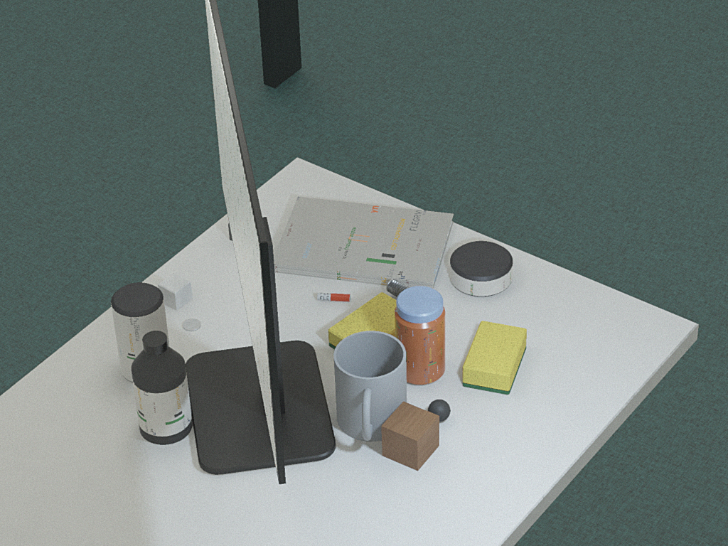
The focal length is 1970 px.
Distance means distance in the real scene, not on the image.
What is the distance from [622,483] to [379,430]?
116.2 cm

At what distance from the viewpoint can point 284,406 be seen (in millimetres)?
2449

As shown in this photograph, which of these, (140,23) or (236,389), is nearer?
(236,389)

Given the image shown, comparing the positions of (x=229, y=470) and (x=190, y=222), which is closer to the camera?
(x=229, y=470)

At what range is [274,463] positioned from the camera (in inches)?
94.22

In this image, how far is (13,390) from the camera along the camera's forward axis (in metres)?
2.520

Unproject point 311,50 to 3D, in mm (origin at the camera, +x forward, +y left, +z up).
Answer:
(4591, 122, 520)

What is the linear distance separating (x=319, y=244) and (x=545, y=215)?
1.440m

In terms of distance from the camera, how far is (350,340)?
2.426 meters

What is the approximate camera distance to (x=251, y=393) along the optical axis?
2488mm

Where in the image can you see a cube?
[410,436]

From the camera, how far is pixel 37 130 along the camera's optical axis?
437.0 centimetres

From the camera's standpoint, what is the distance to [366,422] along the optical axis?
92.89 inches

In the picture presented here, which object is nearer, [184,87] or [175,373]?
[175,373]

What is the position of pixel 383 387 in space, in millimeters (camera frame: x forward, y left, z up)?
(2376, -24, -139)

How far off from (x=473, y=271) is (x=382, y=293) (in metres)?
0.127

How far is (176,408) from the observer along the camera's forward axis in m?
2.405

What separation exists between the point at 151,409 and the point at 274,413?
1.091ft
